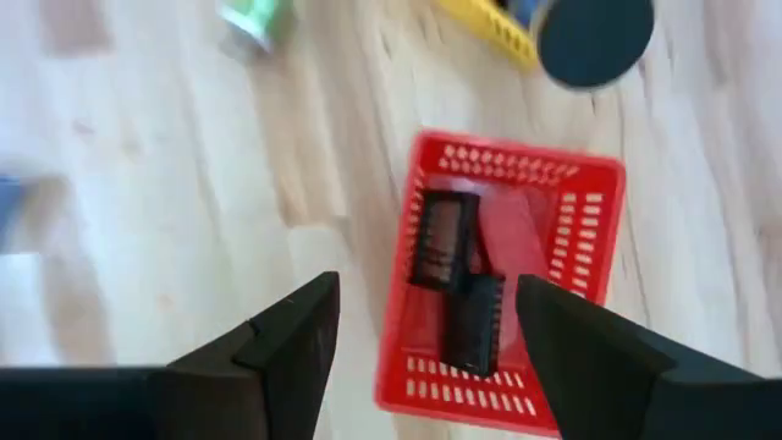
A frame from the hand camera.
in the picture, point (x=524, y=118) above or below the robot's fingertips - above
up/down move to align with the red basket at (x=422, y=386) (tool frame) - 117 millimeters down
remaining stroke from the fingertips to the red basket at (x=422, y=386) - 90 millimeters
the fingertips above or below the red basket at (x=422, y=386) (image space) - above
